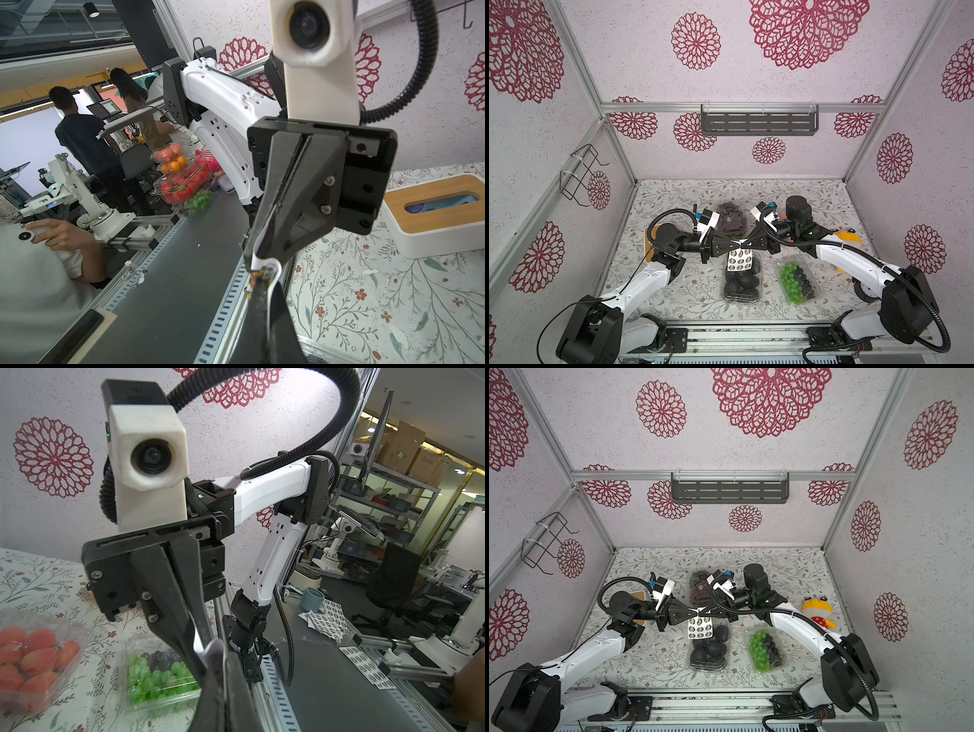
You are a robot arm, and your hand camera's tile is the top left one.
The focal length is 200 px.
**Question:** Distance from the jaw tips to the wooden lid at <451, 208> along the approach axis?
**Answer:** 9.6 inches

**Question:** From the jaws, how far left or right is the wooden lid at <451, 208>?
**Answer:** 12.9 inches to the right

